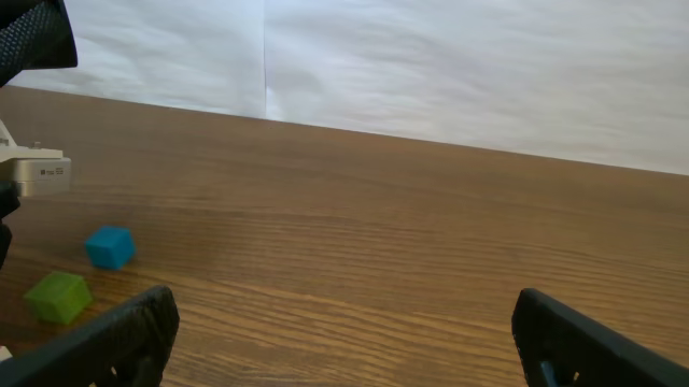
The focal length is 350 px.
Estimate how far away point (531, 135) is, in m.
0.592
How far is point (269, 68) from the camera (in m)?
0.597
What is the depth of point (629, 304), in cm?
33.3
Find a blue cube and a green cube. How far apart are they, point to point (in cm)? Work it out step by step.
Blue cube: at (111, 248), depth ≈ 31.2 cm
Green cube: at (58, 297), depth ≈ 25.7 cm
Offset in the image plane ≈ 2.8 cm
Depth offset = 31.2 - 25.7 = 5.5 cm
Straight-line distance = √(offset in the image plane² + depth offset²) = √(2.8² + 5.5²) = 6.2 cm
